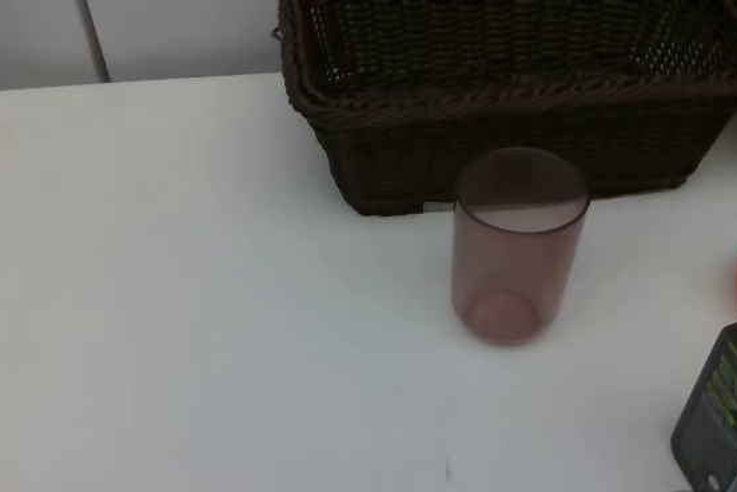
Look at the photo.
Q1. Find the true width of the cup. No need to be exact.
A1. 7 centimeters

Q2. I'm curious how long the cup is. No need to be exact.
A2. 11 centimeters

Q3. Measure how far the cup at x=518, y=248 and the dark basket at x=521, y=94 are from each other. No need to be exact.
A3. 11 centimeters

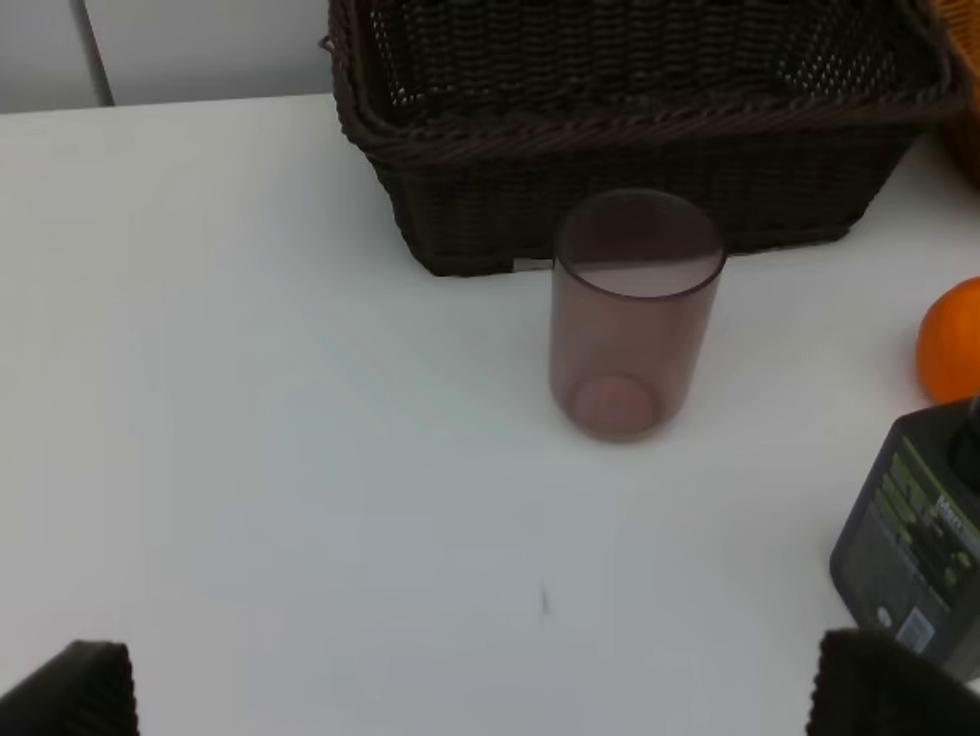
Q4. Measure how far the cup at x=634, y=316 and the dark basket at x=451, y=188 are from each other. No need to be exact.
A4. 13 centimeters

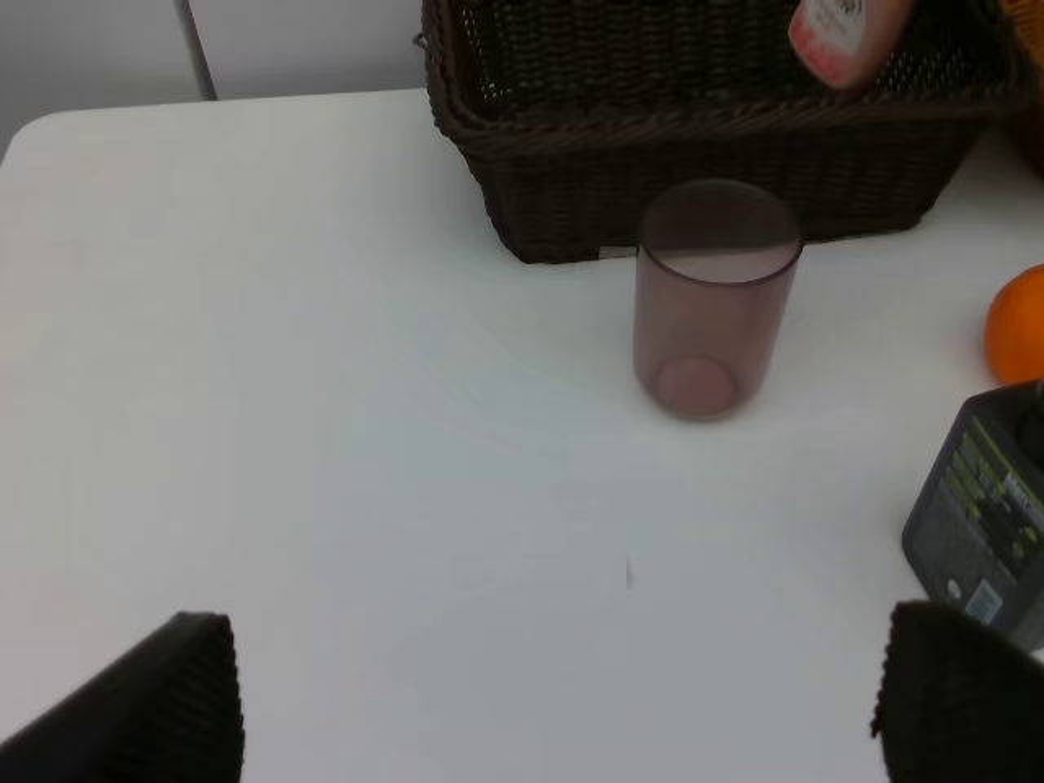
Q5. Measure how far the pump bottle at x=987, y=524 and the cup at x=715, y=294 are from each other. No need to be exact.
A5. 13 centimeters

